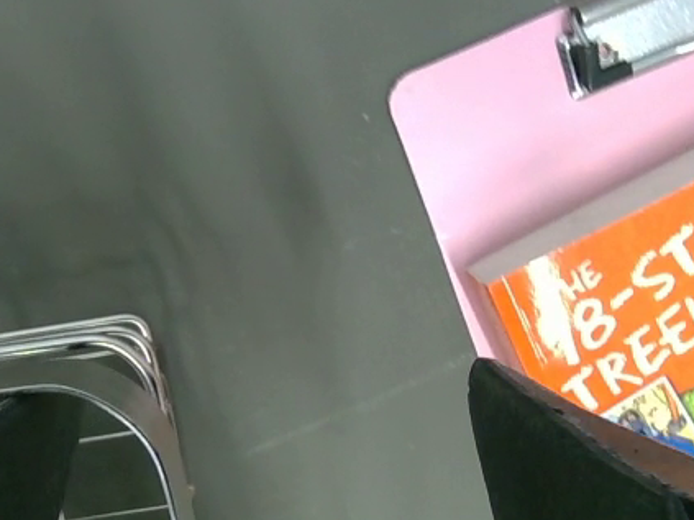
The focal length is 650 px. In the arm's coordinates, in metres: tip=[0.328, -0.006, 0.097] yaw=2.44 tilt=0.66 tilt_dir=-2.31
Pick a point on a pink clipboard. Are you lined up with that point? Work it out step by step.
Pink clipboard: at (506, 155)
Where the gripper would land if it went straight down: (271, 292)
Gap right in the picture ≈ 0.081 m
Gap up in the picture ≈ 0.050 m
Picture right, in the arm's axes = (cos(yaw), sin(yaw)) = (cos(2.44), sin(2.44)) = (-0.764, 0.645)
Picture up, in the arm's axes = (-sin(yaw), cos(yaw)) = (-0.645, -0.764)
Move = gap right × picture right + gap up × picture up = 0.081 × (-0.764, 0.645) + 0.050 × (-0.645, -0.764) = (-0.094, 0.014) m
Target = tip + move = (0.328, -0.006) + (-0.094, 0.014) = (0.234, 0.008) m
Distance to move = √((-0.094)² + 0.014²) = 0.095 m
Lined up (within 0.02 m)? 0.095 ≥ 0.02, so no
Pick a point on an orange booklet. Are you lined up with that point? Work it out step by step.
Orange booklet: at (670, 320)
Where the gripper would land if it went straight down: (271, 292)
Gap right in the picture ≈ 0.132 m
Gap up in the picture ≈ -0.003 m
Picture right, in the arm's axes = (cos(yaw), sin(yaw)) = (cos(2.44), sin(2.44)) = (-0.764, 0.645)
Picture up, in the arm's axes = (-sin(yaw), cos(yaw)) = (-0.645, -0.764)
Move = gap right × picture right + gap up × picture up = 0.132 × (-0.764, 0.645) + (-0.003) × (-0.645, -0.764) = (-0.099, 0.087) m
Target = tip + move = (0.328, -0.006) + (-0.099, 0.087) = (0.229, 0.081) m
Distance to move = √((-0.099)² + 0.087²) = 0.132 m
Lined up (within 0.02 m)? 0.132 ≥ 0.02, so no
